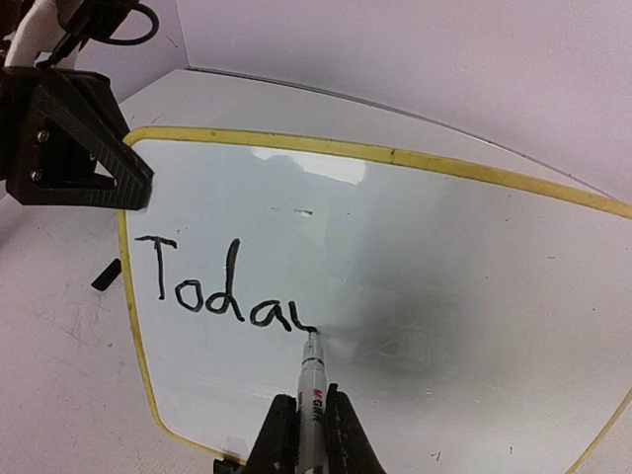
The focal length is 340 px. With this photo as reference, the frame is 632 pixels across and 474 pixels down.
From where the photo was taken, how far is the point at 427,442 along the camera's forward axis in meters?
0.15

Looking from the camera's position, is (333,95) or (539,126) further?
(333,95)

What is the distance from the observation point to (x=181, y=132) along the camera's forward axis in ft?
0.43

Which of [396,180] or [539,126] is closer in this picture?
[396,180]

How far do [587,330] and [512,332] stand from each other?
0.138 ft

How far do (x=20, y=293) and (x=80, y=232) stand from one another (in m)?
0.12

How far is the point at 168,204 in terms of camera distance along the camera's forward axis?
144 mm

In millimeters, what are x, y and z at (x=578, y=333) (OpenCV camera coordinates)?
(124, 44, 118)

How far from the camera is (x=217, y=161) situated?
131mm

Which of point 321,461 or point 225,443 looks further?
point 225,443

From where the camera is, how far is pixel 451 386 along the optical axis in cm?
14.0

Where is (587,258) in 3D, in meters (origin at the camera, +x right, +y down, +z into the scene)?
(0.114, 0.008, 0.107)

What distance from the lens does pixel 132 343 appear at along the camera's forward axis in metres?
0.28

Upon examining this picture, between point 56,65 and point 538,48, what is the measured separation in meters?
0.54

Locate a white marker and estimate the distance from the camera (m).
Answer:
[312, 391], 0.094 m

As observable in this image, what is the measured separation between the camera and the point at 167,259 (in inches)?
6.06

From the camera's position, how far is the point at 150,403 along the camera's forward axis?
0.630 feet

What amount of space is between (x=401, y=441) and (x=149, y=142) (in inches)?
7.73
